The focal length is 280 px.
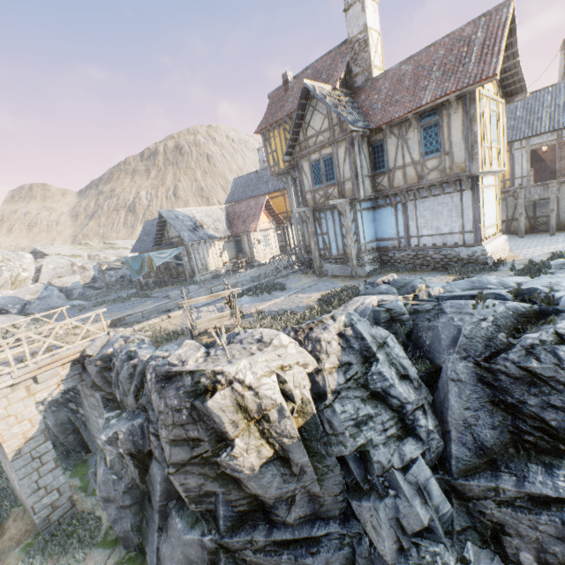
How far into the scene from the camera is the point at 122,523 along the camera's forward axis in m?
9.57

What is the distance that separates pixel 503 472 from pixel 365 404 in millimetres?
3487

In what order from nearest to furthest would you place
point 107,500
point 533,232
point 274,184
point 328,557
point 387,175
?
point 328,557, point 107,500, point 387,175, point 533,232, point 274,184

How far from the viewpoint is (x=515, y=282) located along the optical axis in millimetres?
9172

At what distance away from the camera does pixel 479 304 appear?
26.6ft

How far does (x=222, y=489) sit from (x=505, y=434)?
745cm

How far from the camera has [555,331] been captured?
23.1 ft

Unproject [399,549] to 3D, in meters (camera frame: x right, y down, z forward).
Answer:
(2.65, 6.04, 6.39)

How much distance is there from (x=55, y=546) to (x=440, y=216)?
19.7m

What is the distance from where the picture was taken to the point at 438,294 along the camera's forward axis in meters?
9.66

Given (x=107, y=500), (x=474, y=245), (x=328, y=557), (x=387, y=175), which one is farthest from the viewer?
(x=387, y=175)

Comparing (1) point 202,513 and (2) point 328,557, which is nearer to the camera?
(2) point 328,557

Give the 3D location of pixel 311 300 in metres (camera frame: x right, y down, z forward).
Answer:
(1.25, 0.79, 12.31)

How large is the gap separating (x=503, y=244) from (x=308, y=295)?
9.58 m

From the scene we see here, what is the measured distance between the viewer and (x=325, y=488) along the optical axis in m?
7.06

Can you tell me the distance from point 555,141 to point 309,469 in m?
22.2

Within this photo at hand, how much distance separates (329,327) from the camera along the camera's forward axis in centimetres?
820

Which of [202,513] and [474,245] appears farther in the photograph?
[474,245]

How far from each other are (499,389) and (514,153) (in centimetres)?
1780

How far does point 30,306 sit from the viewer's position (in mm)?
22531

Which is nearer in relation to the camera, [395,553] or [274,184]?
[395,553]

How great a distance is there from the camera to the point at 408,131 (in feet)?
41.2

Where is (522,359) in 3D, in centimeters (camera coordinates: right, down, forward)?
(599, 193, 705)
